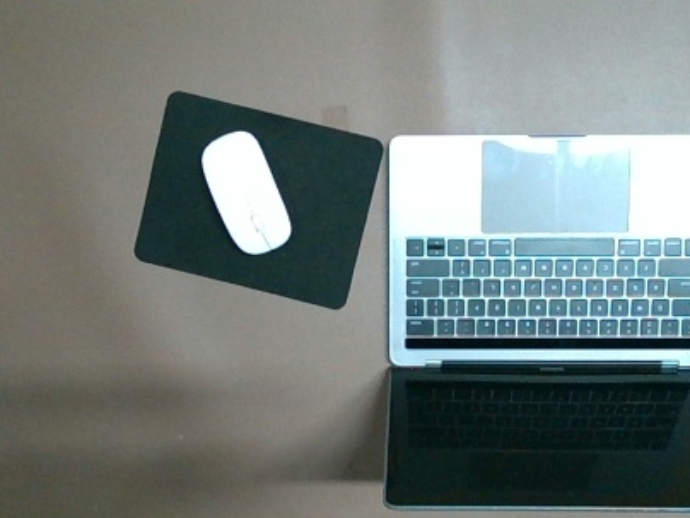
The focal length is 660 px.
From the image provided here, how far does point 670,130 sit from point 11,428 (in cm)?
69.2

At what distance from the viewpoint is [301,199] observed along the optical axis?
62.8 cm

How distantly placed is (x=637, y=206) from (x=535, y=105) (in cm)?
13.1

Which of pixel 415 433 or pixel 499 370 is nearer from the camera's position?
pixel 415 433

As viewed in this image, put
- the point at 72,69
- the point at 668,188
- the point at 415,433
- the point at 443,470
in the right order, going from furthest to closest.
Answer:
the point at 72,69, the point at 668,188, the point at 415,433, the point at 443,470

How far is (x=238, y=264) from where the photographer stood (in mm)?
635

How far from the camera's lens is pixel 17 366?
654 mm

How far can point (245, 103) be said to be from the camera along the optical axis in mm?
632

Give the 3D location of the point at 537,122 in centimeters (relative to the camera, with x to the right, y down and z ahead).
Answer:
(17.7, -12.5, 61.0)

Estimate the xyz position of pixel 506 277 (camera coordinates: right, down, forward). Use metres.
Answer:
(0.150, 0.018, 0.608)

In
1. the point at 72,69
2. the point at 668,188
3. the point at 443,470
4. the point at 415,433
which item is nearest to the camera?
the point at 443,470

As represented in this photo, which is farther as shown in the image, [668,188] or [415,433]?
[668,188]

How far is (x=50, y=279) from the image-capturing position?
0.651 meters

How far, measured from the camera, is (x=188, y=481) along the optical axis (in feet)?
2.105

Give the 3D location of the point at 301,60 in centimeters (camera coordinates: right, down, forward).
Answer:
(-3.9, -18.1, 62.8)

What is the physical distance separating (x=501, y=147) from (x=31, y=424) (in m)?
0.527

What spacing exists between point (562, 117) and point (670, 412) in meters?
0.278

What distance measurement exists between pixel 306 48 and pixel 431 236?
0.681 feet

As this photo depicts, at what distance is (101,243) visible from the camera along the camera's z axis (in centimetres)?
64.6

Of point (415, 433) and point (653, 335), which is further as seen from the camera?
point (653, 335)

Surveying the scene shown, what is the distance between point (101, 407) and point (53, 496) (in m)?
0.105

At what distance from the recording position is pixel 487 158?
23.96 inches

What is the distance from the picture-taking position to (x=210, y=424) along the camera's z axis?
2.097 feet
